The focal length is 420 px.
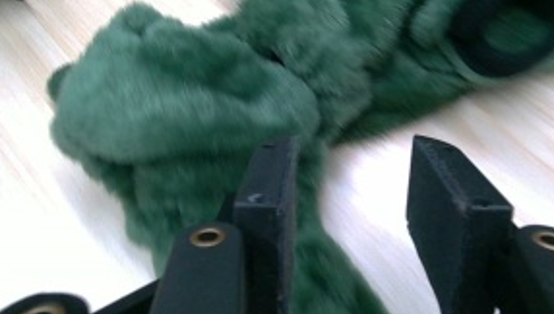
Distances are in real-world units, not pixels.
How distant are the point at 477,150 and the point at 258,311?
123 mm

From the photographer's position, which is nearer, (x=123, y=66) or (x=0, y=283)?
(x=123, y=66)

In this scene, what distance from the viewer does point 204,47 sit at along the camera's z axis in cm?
13.3

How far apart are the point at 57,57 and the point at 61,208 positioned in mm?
84

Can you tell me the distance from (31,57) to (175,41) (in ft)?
0.410

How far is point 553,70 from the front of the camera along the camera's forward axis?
0.176m

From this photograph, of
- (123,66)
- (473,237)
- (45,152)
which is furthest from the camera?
(45,152)

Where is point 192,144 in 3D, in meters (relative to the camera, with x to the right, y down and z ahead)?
(-0.025, -0.004, 0.127)

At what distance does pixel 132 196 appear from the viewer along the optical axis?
0.480ft

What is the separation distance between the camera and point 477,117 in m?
0.170

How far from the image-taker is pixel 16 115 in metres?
0.200

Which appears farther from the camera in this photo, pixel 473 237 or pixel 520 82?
pixel 520 82

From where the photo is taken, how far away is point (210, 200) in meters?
0.123

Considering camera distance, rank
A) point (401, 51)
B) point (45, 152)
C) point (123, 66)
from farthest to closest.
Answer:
1. point (45, 152)
2. point (401, 51)
3. point (123, 66)

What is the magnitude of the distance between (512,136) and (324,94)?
0.267ft

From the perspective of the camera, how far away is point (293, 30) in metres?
0.150

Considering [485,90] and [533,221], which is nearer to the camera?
[533,221]

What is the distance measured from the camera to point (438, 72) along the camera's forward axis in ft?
0.525

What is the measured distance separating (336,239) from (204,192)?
5.5 centimetres

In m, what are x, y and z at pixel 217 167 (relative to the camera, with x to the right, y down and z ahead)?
(-0.017, 0.003, 0.126)

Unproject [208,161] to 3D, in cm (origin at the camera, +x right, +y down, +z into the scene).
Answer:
(-2.1, 0.1, 13.1)

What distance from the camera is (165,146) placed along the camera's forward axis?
12.6cm

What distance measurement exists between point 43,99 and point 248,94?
11.9 cm
